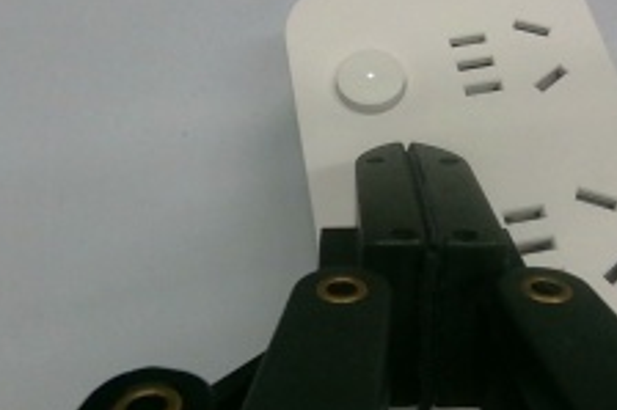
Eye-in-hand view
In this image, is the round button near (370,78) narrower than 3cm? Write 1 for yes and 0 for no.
1
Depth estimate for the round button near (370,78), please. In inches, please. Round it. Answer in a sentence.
Measured from the camera, the round button near (370,78) is 5in away.
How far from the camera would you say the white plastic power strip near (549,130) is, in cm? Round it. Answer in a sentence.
The distance from the camera to the white plastic power strip near (549,130) is 12cm.
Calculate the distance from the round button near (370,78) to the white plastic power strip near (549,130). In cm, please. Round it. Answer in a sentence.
Between the round button near (370,78) and the white plastic power strip near (549,130), the distance is 4cm.
